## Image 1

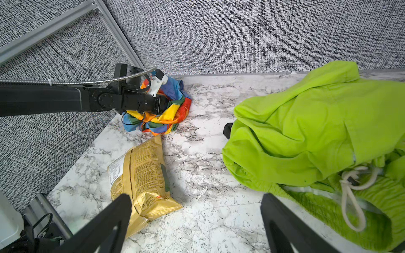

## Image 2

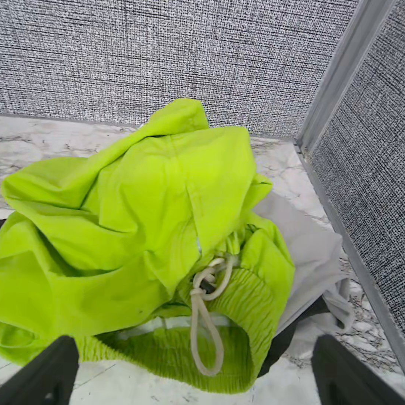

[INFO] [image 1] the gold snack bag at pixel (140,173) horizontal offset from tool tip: 145mm left
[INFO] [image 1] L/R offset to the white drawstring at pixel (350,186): 226mm right
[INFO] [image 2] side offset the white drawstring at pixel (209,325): 12mm right
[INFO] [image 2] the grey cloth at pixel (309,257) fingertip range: 221mm
